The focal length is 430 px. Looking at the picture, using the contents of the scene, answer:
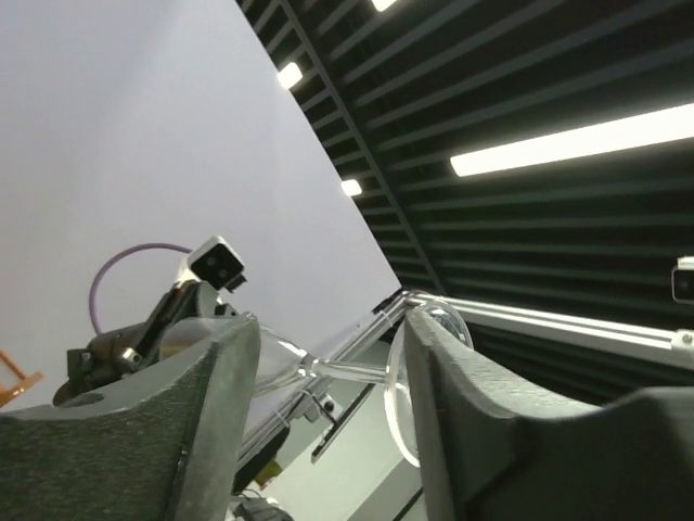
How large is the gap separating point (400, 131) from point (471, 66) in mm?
544

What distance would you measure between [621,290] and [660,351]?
75.55 inches

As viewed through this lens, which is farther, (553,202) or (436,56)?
(553,202)

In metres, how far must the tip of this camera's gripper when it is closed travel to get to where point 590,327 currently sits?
0.540

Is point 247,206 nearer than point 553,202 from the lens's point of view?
Yes

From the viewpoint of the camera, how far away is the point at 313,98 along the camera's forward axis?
2464 mm

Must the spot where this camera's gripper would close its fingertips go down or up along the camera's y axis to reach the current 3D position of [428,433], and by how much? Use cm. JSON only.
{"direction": "down", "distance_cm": 1.9}

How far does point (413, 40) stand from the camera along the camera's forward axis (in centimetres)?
181.0

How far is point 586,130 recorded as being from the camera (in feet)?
4.928

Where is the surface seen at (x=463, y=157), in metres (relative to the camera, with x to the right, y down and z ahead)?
(0.512, -0.492, 1.928)

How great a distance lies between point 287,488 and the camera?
9.993ft

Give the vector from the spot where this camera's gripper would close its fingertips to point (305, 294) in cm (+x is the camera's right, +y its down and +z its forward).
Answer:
(-8.7, 4.0, 72.5)

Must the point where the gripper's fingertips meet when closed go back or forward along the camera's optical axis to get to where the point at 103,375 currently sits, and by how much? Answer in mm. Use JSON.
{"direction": "forward", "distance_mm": 243}

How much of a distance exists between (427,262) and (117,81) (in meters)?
1.977

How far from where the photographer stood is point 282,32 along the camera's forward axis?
2.373 meters

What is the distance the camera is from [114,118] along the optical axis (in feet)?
2.427

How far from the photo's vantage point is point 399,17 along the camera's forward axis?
5.935ft

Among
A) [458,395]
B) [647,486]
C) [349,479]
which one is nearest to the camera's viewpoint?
[647,486]

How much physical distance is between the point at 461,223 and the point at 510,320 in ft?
5.569

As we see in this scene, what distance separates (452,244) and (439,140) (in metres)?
0.618

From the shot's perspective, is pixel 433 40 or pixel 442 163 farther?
pixel 442 163

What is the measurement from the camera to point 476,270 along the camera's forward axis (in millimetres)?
2508

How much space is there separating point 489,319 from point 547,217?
60.91 inches

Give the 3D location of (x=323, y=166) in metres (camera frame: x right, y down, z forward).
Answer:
(-0.057, -0.207, 0.884)

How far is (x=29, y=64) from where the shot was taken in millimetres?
689

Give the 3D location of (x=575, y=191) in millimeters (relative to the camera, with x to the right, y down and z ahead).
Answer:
(1003, -334, 1889)

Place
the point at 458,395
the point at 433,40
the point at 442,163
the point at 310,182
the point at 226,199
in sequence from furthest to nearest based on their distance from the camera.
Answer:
the point at 442,163 > the point at 433,40 > the point at 310,182 > the point at 226,199 > the point at 458,395
